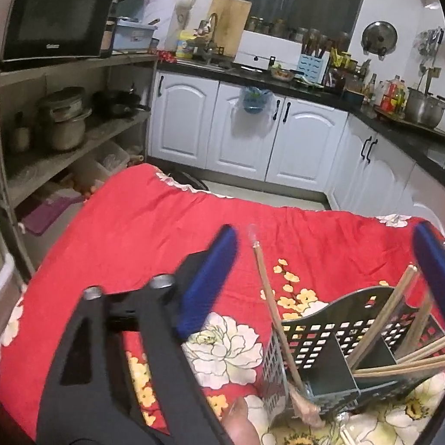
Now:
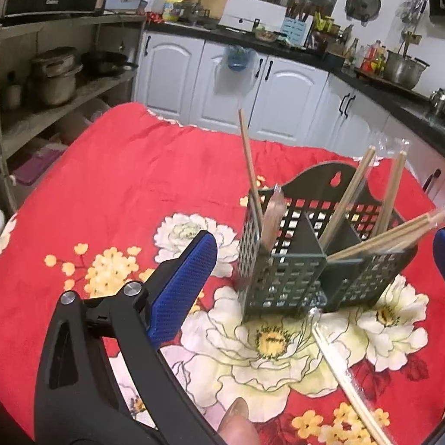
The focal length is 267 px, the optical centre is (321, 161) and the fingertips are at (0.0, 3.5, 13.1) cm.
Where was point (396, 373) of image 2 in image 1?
out of view
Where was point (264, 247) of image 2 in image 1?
[293, 379]
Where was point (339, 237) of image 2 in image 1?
[371, 354]
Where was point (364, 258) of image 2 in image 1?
[397, 380]
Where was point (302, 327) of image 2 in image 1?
[330, 432]
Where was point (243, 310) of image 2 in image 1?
[270, 420]
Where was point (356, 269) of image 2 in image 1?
[388, 387]
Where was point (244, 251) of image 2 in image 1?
[269, 368]
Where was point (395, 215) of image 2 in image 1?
[431, 321]
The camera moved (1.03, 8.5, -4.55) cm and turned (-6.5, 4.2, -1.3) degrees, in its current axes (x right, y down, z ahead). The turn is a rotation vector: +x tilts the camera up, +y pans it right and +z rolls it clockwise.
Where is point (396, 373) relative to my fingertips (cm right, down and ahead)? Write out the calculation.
Match in image 1: out of view, so can't triangulate
Estimated depth ≈ 21.7 cm
Right of the camera ≈ 8.3 cm
Down from the camera ≈ 23.5 cm
Offset = (right, down, depth) - fingertips = (8.3, 23.5, 21.7) - (0.0, 3.5, 13.1) = (8.3, 20.0, 8.6) cm
If I closed now, would that point be between the fingertips? no
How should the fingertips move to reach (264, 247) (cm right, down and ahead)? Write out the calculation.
Match in image 1: (293, 379)
Lens distortion: too large to triangulate
Estimated depth ≈ 19.3 cm
Right of the camera ≈ -4.3 cm
Down from the camera ≈ 6.5 cm
Offset = (right, down, depth) - fingertips = (-4.3, 6.5, 19.3) - (0.0, 3.5, 13.1) = (-4.3, 3.0, 6.2) cm
If I closed now, would that point be between the fingertips? no
